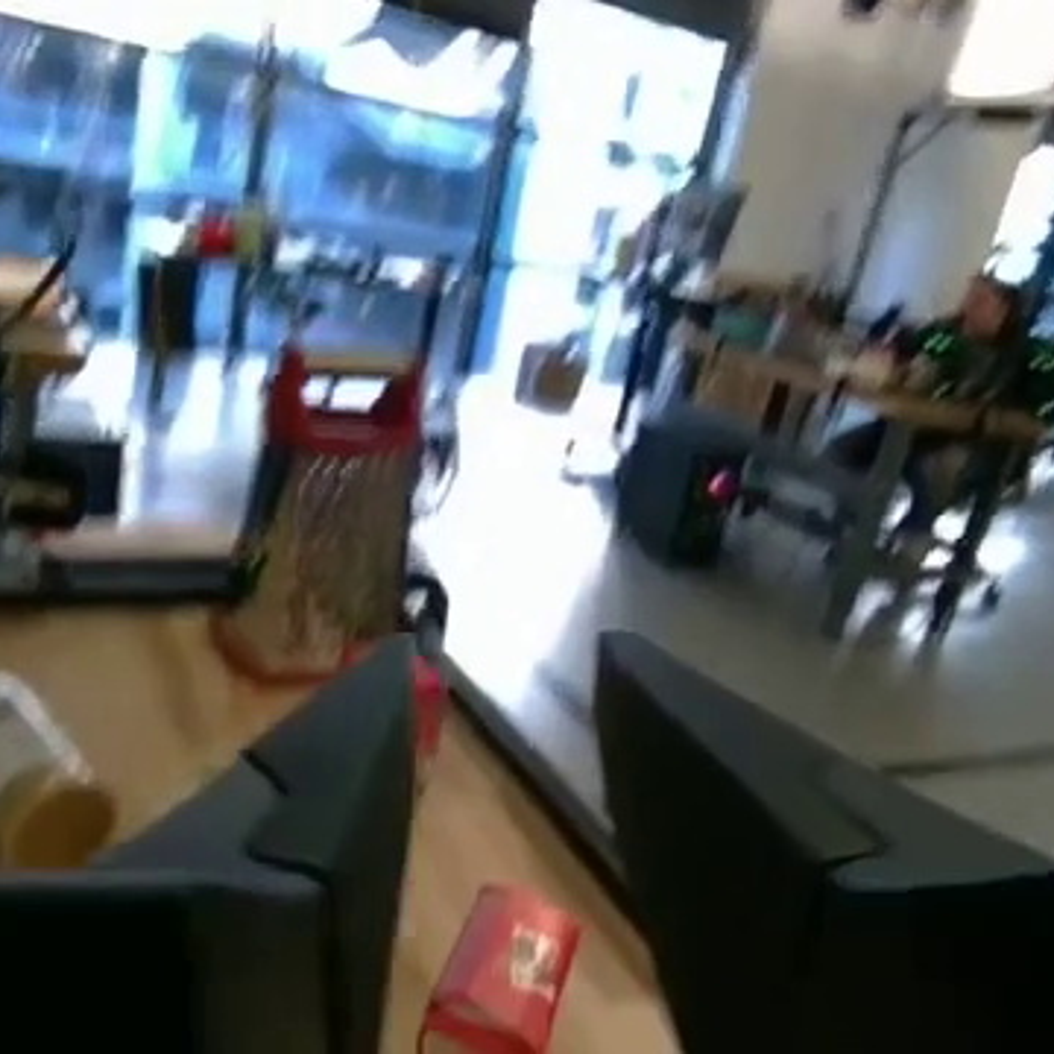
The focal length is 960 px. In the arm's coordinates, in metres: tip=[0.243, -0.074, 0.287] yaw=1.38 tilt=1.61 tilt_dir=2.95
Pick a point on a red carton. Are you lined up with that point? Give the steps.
Red carton: at (513, 952)
Where the gripper would land if lowered vertically: below the image
Offset right in the image ≈ 0.043 m
Offset up in the image ≈ 0.157 m
Image right, in the arm's axes = (cos(yaw), sin(yaw)) = (cos(1.38), sin(1.38)) = (0.190, 0.982)
Image up, in the arm's axes = (-sin(yaw), cos(yaw)) = (-0.982, 0.190)
Move = offset right × image right + offset up × image up = 0.043 × (0.190, 0.982) + 0.157 × (-0.982, 0.190) = (-0.146, 0.072) m
Goal = tip + move = (0.243, -0.074) + (-0.146, 0.072) = (0.097, -0.002) m
Length of the move = √((-0.146)² + 0.072²) = 0.163 m
Lined up (within 0.02 m)? 0.163 ≥ 0.02, so no
